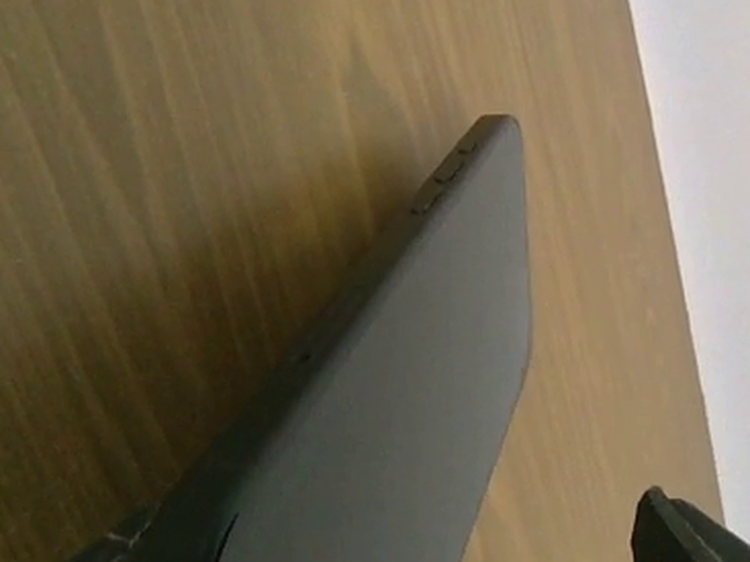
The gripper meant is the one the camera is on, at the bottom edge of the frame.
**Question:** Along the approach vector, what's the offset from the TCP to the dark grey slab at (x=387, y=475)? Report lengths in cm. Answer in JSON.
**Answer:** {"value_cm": 2.5}

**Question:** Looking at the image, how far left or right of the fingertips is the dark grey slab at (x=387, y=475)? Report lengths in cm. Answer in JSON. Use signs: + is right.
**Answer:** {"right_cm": -0.4}

